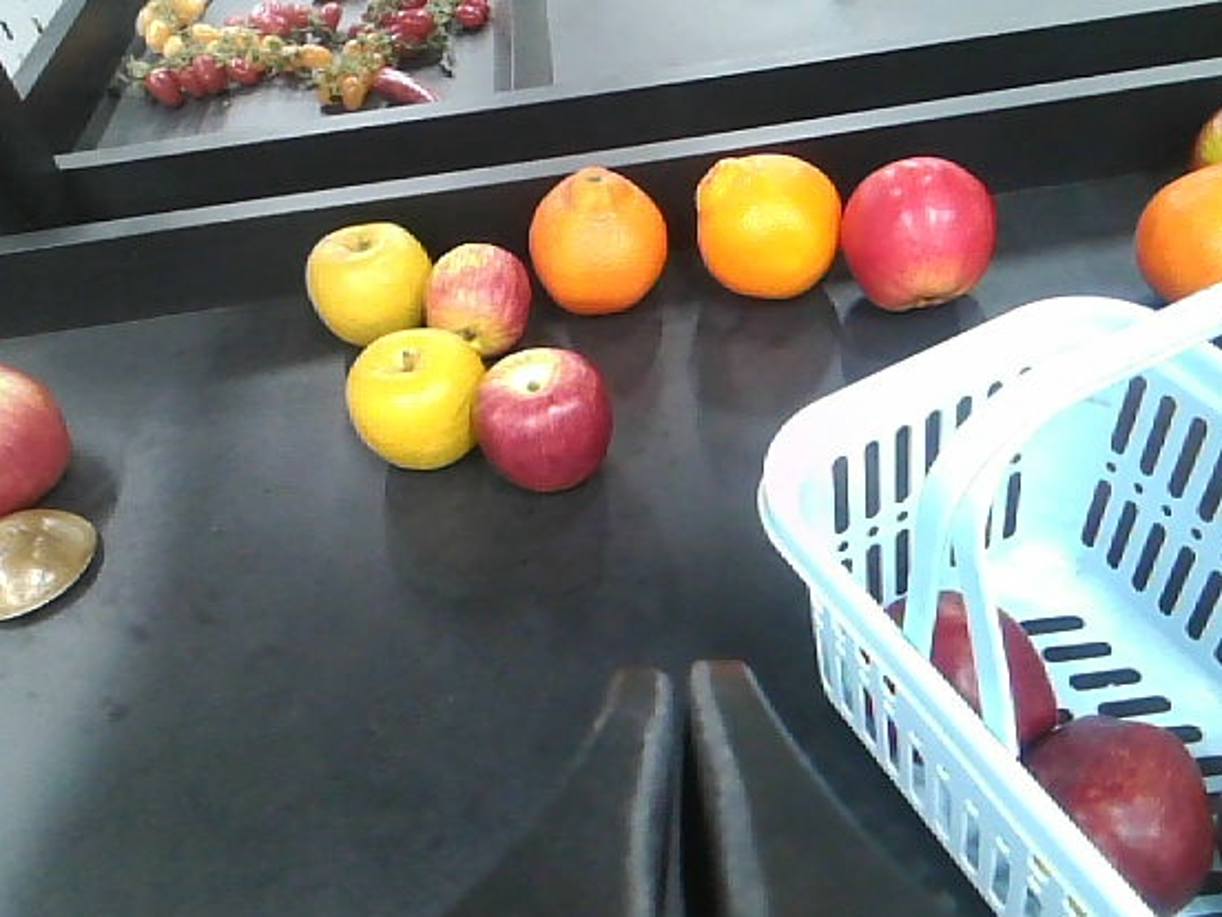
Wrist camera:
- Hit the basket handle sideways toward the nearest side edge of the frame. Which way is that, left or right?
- Right
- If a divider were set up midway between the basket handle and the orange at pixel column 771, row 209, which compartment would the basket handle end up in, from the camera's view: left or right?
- Right
